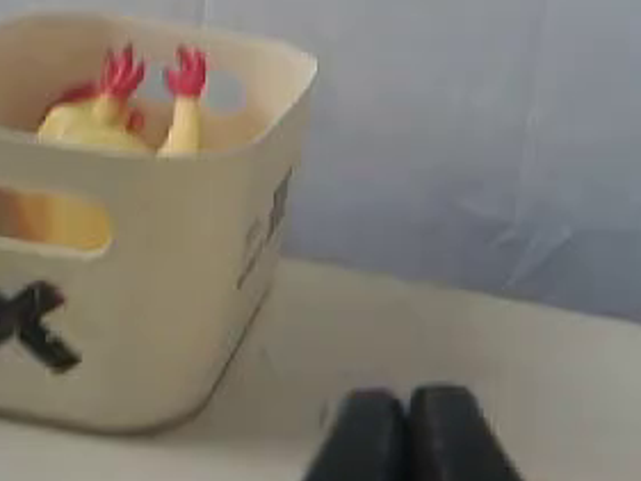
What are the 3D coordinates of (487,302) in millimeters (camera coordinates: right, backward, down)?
(104, -699, 39)

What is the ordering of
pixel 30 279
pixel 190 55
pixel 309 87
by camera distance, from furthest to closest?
pixel 190 55, pixel 309 87, pixel 30 279

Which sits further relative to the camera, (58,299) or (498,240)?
(498,240)

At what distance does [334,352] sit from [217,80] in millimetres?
196

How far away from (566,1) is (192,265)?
38.4cm

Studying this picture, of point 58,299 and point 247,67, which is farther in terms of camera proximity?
point 247,67

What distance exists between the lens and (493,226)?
825 millimetres

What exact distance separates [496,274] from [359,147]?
141 mm

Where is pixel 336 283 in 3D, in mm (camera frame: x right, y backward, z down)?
(10, -697, 27)

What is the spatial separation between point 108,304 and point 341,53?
0.375 meters

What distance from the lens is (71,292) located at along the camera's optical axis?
487 millimetres

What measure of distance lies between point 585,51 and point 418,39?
0.118 meters

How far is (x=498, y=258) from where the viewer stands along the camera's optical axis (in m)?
0.833

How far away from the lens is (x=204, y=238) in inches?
19.16

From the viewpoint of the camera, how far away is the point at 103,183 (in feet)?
1.504

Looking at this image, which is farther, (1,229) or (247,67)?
(247,67)

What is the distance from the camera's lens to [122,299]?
19.18 inches

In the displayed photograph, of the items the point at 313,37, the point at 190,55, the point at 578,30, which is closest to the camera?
the point at 190,55

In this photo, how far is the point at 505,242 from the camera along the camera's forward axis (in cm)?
82.7

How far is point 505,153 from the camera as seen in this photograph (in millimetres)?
802

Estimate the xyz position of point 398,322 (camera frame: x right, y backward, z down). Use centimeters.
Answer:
(4.5, -65.8, 4.8)

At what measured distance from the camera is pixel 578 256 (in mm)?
815

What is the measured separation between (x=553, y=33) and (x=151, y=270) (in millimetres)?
395
